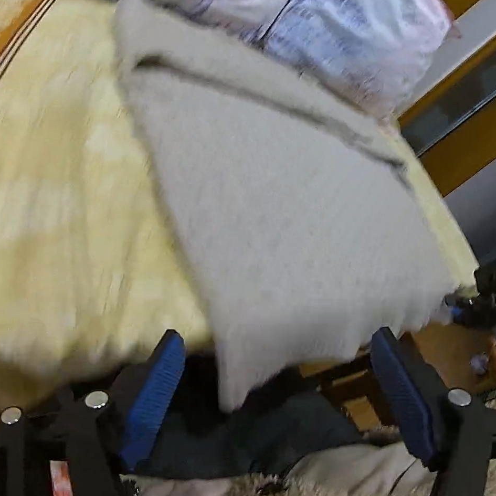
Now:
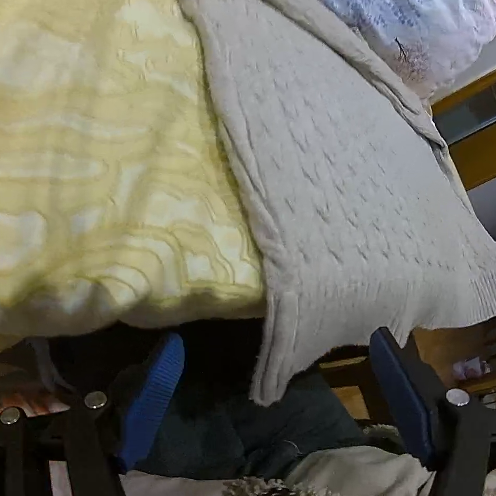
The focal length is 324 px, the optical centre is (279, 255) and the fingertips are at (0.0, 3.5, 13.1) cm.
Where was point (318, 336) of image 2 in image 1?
[260, 357]
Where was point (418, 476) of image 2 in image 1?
[394, 467]
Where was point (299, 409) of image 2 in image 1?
[294, 419]
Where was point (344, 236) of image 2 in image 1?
[281, 281]
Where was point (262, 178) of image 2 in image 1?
[204, 256]
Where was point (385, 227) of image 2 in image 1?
[327, 261]
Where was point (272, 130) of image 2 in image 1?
[212, 214]
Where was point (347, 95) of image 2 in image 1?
[289, 151]
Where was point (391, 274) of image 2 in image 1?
[328, 303]
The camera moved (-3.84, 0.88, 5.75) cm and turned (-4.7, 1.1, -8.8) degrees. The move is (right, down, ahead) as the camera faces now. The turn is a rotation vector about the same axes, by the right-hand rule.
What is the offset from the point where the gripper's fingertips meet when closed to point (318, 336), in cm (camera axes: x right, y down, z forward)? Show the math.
Match in image 1: (260, 357)
Lens distortion: small
With the camera's turn undone = (260, 357) rotated by (4.7, -1.1, 8.8) degrees = (241, 324)
Disparity in x = 241 − 318 = -77 px
Pixels from centre = 241 − 279 = -38 px
Depth = (focal length × move right − pixels from centre × move ahead) / disparity = (324 × (-3.84) − (-38) × 5.75) / (-77) = (-1244.16 − (-218.5)) / (-77) = -1025.66 / (-77) = 13.3 cm
Right of the camera = (x − centre x) × depth / focal length = (318 − 279) × 13.3 / 324 = 1.6 cm
Down from the camera = (y − centre y) × depth / focal length = (336 − 255) × 13.3 / 324 = 3.3 cm
Offset = (right, down, depth) − fingertips = (1.6, 3.3, 13.3) − (0.0, 3.5, 13.1) = (1.6, -0.2, 0.2) cm
Would the fingertips close on that exact spot? yes
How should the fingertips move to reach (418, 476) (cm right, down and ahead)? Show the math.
Match in image 1: (394, 467)
Lens distortion: too large to triangulate
Depth ≈ 20.6 cm
Right of the camera ≈ 11.6 cm
Down from the camera ≈ 18.5 cm
Offset = (right, down, depth) − fingertips = (11.6, 18.5, 20.6) − (0.0, 3.5, 13.1) = (11.6, 15.0, 7.5) cm
Would the fingertips close on that exact spot? no
